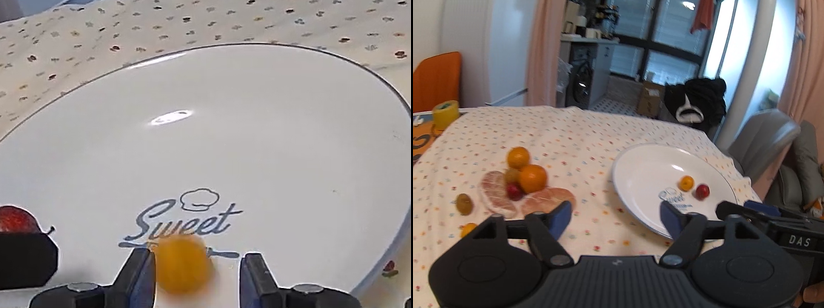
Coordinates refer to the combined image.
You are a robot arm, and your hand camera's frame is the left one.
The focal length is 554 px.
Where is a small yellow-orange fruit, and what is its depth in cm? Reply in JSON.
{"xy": [180, 265], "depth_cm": 19.4}
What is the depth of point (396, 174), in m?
0.194
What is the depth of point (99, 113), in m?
0.298
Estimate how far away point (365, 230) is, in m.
0.188
